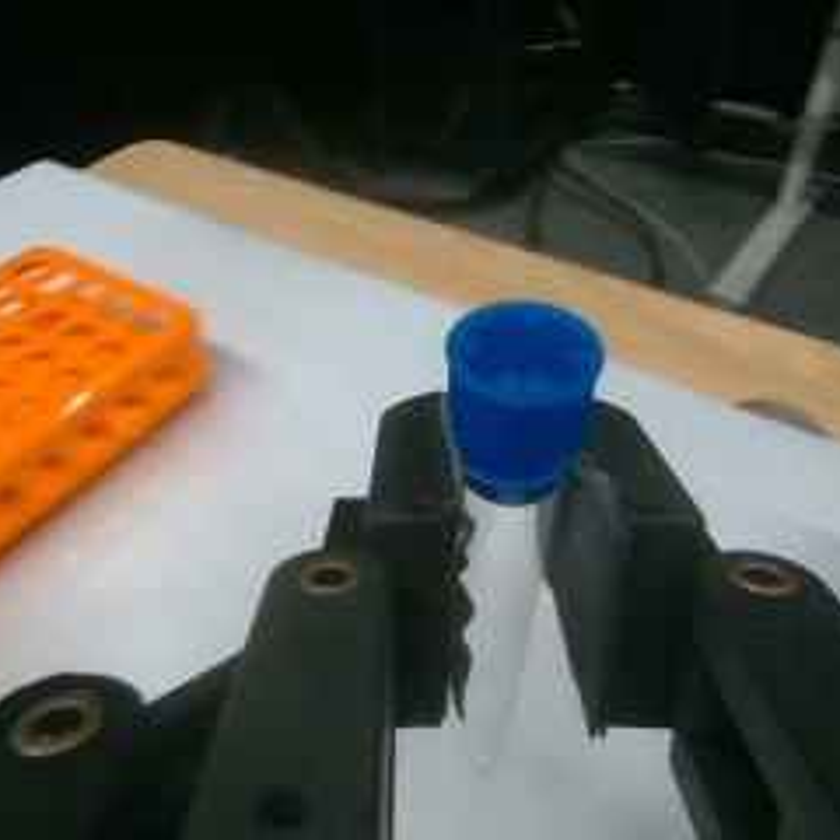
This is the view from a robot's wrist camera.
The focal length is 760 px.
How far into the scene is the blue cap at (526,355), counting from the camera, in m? 0.074 m.
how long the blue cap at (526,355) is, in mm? 19 mm.
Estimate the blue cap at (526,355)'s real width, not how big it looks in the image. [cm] 1.3 cm.
